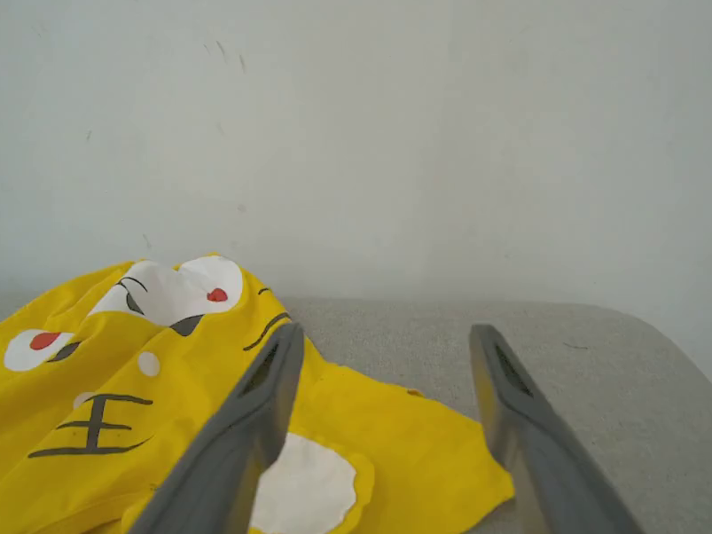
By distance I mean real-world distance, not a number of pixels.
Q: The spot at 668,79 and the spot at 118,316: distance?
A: 0.530 m
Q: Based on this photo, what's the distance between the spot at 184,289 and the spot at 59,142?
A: 0.261 m
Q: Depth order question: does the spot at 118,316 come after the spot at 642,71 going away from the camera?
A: no
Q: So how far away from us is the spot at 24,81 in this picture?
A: 0.469 m
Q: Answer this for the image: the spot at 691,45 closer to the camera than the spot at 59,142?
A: yes
